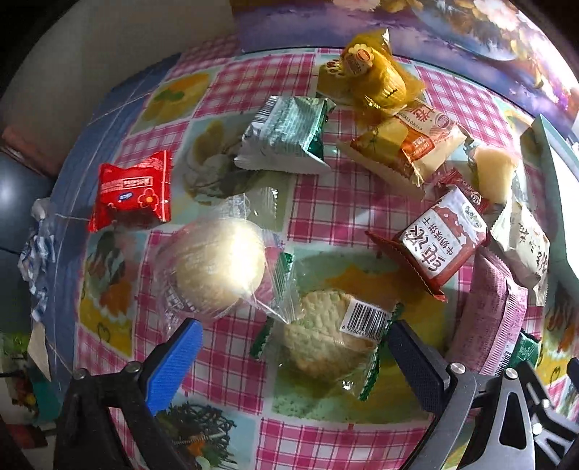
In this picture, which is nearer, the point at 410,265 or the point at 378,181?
the point at 410,265

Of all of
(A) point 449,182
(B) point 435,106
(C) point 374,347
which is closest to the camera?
(C) point 374,347

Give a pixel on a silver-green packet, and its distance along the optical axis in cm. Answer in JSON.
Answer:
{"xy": [286, 134], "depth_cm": 13.2}

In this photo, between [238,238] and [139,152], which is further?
[139,152]

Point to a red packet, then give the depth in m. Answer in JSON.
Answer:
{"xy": [134, 188], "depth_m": 0.142}

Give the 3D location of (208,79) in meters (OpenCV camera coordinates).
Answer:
(-0.109, -0.226, 0.206)

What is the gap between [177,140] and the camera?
7.28 inches

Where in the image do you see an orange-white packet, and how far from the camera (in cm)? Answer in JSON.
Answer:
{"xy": [409, 145], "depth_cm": 10.9}

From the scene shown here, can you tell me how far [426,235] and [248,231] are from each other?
99 millimetres

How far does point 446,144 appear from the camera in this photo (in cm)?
11.0

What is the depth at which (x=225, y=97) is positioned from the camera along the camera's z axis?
0.620 ft

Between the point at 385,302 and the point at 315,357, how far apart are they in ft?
0.181

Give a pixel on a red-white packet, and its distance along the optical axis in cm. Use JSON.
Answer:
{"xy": [442, 242], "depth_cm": 10.7}

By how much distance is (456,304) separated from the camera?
0.119 meters

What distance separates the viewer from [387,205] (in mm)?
140

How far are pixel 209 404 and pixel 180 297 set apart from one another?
91 millimetres

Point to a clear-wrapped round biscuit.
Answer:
[326, 336]

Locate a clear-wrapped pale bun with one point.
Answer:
(217, 264)

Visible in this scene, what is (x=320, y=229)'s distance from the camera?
14.4cm

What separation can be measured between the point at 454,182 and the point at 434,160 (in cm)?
2.9

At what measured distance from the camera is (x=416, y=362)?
0.073 meters

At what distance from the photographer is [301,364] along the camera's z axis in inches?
4.33

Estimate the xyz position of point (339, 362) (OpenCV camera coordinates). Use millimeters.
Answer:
(25, 58, 107)
